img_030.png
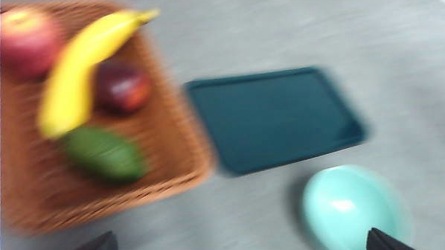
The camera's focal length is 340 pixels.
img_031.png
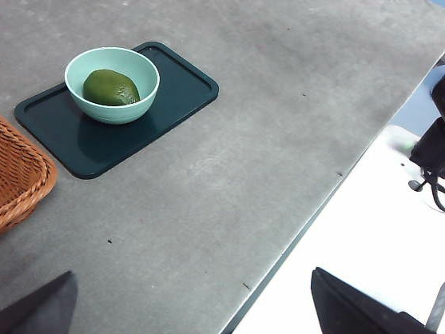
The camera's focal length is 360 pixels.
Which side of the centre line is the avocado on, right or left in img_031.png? Left.
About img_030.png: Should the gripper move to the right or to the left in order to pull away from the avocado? Right.
